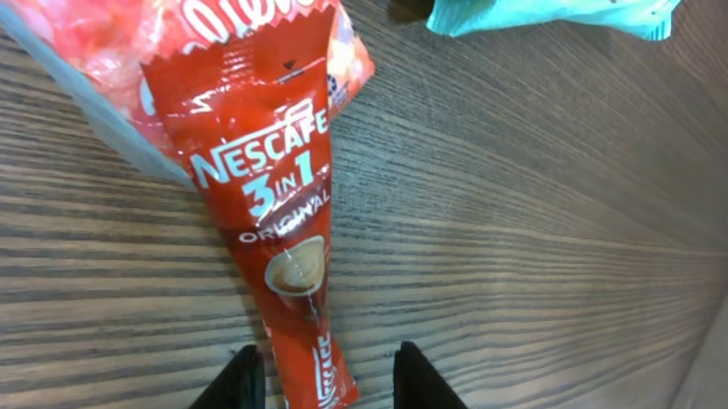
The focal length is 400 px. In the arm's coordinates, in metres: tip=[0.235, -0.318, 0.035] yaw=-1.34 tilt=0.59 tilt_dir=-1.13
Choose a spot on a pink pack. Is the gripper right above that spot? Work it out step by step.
Pink pack: pixel (86, 50)
Spot straight below the gripper: (292, 329)
Gap right in the picture ≈ -0.037 m
Gap up in the picture ≈ 0.068 m
Picture right, in the arm's axes = (cos(yaw), sin(yaw)) = (cos(-1.34), sin(-1.34)) = (0.229, -0.973)
Picture up, in the arm's axes = (-sin(yaw), cos(yaw)) = (0.973, 0.229)
Move = gap right × picture right + gap up × picture up = -0.037 × (0.229, -0.973) + 0.068 × (0.973, 0.229) = (0.058, 0.052) m
Goal = tip + move = (0.235, -0.318) + (0.058, 0.052) = (0.293, -0.266) m
Distance to move = √(0.058² + 0.052²) = 0.078 m
Lined up (within 0.02 m)? 0.078 ≥ 0.02, so no
